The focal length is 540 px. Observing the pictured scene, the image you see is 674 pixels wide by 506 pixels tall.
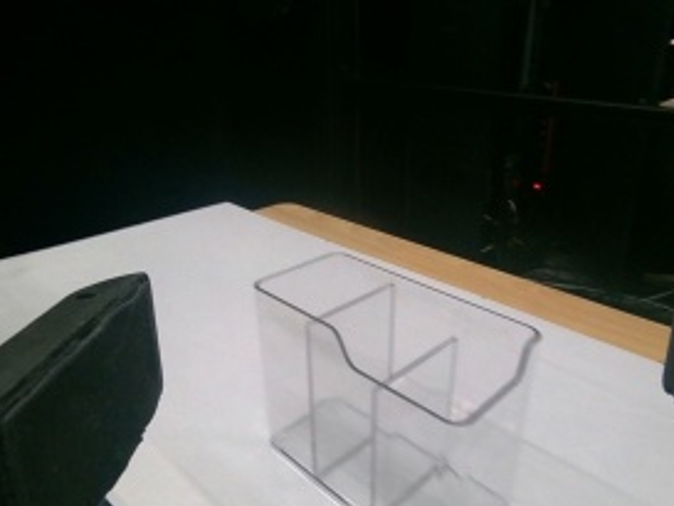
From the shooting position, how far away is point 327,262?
0.303 metres

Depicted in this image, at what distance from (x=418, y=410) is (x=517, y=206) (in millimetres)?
1925

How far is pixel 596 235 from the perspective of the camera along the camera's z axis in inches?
70.98

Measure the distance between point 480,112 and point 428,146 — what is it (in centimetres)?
19.7

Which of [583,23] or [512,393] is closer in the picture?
[512,393]

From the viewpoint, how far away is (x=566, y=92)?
6.218 ft

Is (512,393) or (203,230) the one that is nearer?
(512,393)

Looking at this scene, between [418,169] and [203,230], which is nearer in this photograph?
[203,230]

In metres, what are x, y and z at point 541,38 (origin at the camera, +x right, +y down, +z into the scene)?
(0.742, -0.778, 1.904)

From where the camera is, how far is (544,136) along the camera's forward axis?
2.009m

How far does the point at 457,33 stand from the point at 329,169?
0.533m

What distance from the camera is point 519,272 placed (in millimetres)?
2038

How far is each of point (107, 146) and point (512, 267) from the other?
144.1 cm

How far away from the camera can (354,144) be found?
1.621m

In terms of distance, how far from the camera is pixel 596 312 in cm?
48.3

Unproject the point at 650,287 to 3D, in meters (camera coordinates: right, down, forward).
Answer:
(1.152, 0.127, 1.905)

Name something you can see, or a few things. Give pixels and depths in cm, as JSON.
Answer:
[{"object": "organizer", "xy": [398, 406], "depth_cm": 21.2}]

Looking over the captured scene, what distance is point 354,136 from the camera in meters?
1.612
